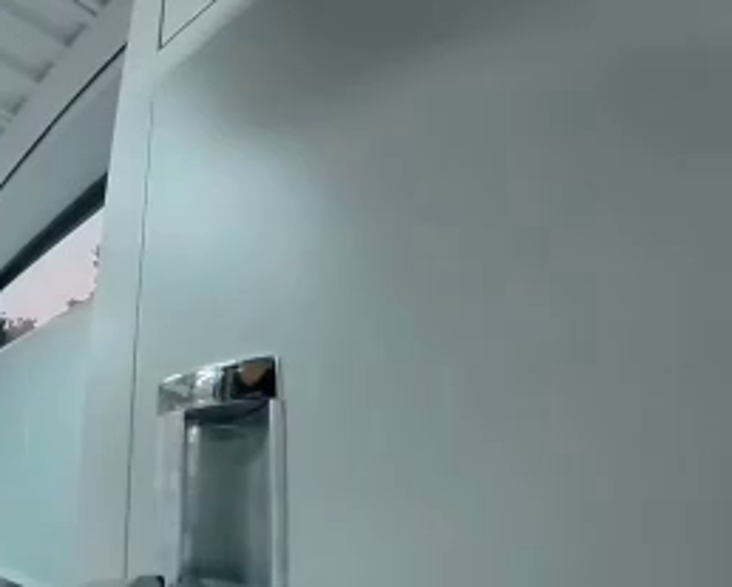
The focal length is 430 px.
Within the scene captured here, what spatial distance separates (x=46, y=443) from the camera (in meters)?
1.292

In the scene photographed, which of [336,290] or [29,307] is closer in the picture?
[336,290]

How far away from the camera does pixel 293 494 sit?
0.098 metres

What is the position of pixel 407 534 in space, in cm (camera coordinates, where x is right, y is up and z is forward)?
(1.2, -5.1, 8.9)

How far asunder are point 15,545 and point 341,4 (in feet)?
6.783

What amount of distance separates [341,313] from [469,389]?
0.118 ft

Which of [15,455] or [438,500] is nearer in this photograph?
[438,500]

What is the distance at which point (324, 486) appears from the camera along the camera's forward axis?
0.098 m

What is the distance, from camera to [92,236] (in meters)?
1.693

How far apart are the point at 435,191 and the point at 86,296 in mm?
1841

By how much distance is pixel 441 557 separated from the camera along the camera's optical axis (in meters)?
0.085

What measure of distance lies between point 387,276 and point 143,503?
92mm

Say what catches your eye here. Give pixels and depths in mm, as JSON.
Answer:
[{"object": "handle", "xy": [222, 477], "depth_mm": 100}]

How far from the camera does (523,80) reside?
0.318 ft

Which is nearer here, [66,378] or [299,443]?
[299,443]

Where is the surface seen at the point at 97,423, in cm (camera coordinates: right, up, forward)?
(-8.5, -4.2, 11.6)

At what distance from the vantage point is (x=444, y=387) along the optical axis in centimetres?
9.9

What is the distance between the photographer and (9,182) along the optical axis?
153.3 cm
